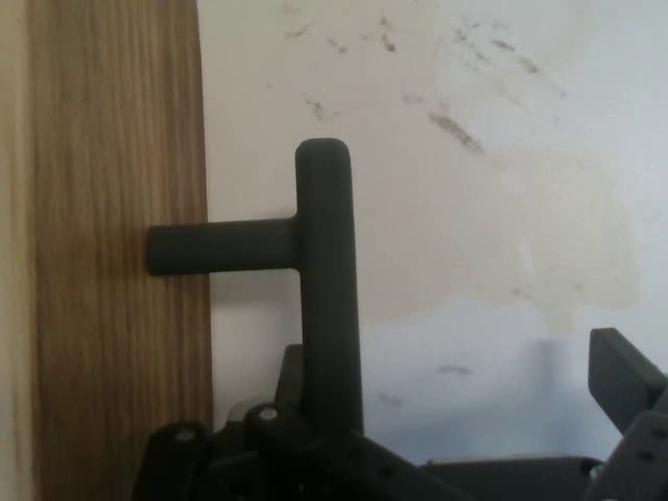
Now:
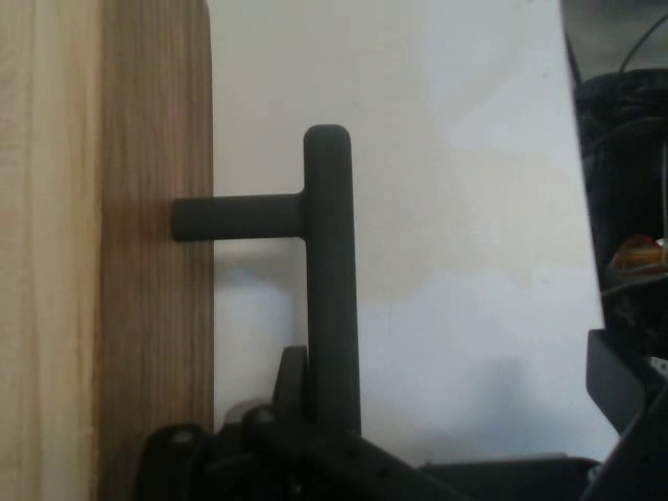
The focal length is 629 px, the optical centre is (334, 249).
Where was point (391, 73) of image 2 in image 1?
out of view
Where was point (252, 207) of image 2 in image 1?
moved
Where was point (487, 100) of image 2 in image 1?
out of view
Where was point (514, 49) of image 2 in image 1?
out of view
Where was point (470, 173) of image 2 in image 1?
out of view
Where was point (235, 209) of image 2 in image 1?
moved
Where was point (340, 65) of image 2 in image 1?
out of view
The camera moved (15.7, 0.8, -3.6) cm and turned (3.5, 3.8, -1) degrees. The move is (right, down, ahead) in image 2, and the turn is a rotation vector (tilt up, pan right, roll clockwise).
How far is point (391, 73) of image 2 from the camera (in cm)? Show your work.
Same point in image 1: out of view, so can't triangulate
Estimated depth ≈ 26.9 cm
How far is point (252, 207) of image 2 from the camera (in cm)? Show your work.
Same point in image 1: it moved, so can't triangulate
Estimated depth ≈ 17.4 cm
